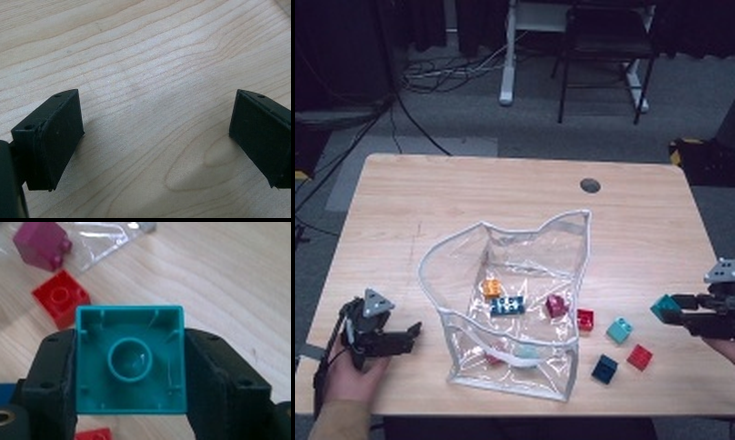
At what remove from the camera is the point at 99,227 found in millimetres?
301

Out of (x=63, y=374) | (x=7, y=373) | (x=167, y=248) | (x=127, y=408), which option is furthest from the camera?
(x=167, y=248)

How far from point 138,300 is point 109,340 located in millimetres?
165

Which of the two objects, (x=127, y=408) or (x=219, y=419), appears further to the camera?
(x=127, y=408)

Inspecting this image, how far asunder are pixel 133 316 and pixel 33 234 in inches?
7.34

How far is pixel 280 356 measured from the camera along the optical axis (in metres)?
0.257

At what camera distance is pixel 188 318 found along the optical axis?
0.268 m

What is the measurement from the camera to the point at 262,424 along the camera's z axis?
0.077 metres

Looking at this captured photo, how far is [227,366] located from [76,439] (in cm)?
15.1

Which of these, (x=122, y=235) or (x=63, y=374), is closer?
(x=63, y=374)

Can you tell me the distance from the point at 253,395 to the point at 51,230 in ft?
0.775

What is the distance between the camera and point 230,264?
0.287 meters

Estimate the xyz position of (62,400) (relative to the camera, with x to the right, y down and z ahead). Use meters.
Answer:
(-0.017, 0.014, 0.071)

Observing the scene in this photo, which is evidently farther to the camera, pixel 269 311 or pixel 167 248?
pixel 167 248

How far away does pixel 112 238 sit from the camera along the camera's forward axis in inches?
11.67

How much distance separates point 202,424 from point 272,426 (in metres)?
0.020

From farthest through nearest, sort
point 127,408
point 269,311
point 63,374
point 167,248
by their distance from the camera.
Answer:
point 167,248, point 269,311, point 127,408, point 63,374

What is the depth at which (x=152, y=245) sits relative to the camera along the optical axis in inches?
11.59

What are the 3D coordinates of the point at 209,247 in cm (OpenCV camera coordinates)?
(5.1, -6.8, 29.4)

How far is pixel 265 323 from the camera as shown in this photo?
0.267 meters

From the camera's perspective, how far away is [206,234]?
29.9cm

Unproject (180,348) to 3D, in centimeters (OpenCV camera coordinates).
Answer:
(1.0, 0.5, 10.3)

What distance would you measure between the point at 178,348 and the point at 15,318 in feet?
0.646
